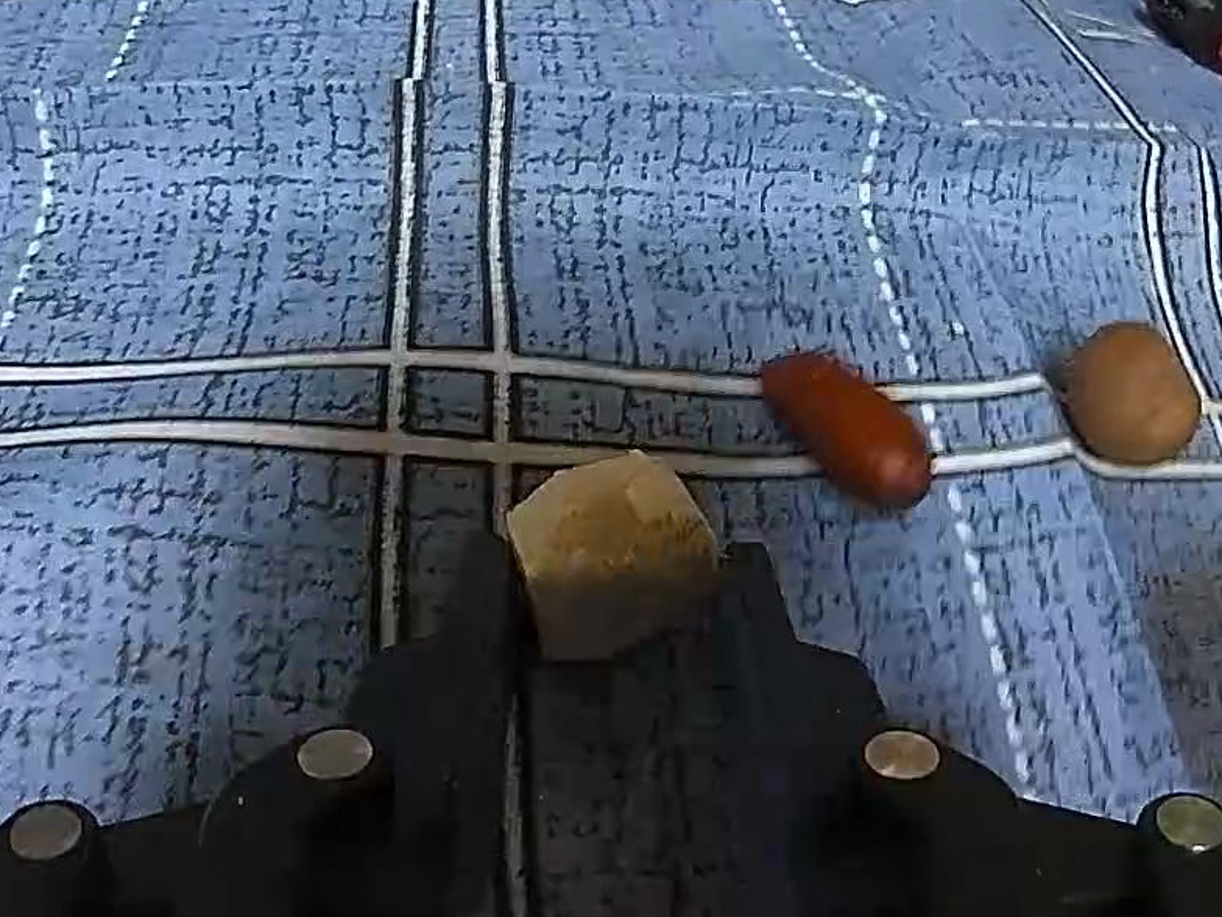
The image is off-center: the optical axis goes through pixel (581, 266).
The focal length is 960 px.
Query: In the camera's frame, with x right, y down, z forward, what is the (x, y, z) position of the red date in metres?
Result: (0.038, 0.015, 0.139)
